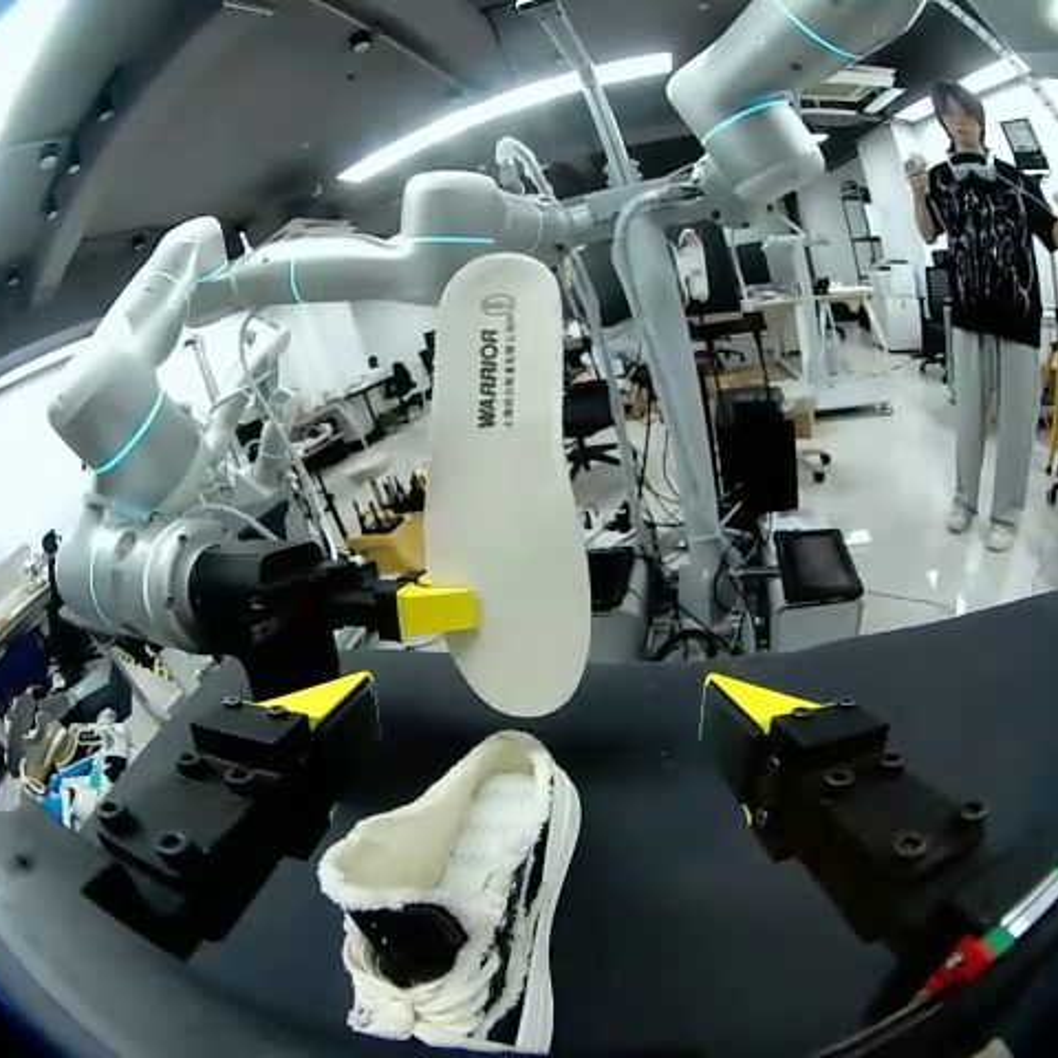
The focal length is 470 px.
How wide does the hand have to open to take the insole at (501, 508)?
7.0 cm
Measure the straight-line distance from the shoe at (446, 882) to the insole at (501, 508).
22.9 cm
